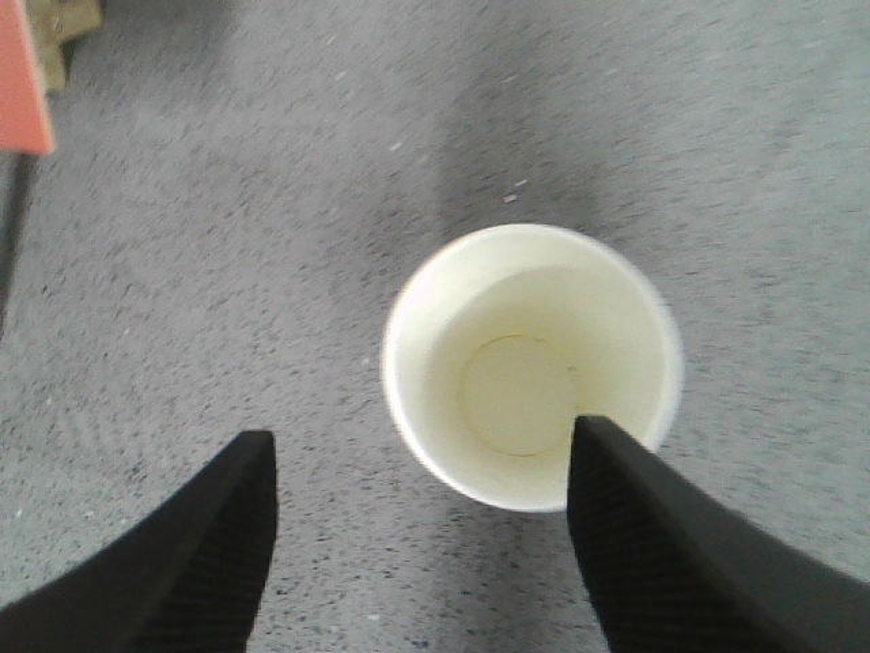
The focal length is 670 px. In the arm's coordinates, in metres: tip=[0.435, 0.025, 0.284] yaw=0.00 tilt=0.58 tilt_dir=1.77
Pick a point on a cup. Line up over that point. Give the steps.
Cup: at (526, 327)
Going straight down, the gripper lands at: (452, 447)
Gap right in the picture ≈ 0.029 m
Gap up in the picture ≈ 0.051 m
Picture right, in the arm's axes = (cos(yaw), sin(yaw)) = (cos(0.00), sin(0.00)) = (1.000, 0.000)
Picture up, in the arm's axes = (-sin(yaw), cos(yaw)) = (0.000, 1.000)
Move = gap right * picture right + gap up * picture up = 0.029 * (1.000, 0.000) + 0.051 * (0.000, 1.000) = (0.029, 0.051) m
Goal = tip + move = (0.435, 0.025) + (0.029, 0.051) = (0.464, 0.076) m
Distance to move = sqrt(0.029^2 + 0.051^2) = 0.059 m
Lined up before the move (within 0.02 m)? 0.059 >= 0.02, so no
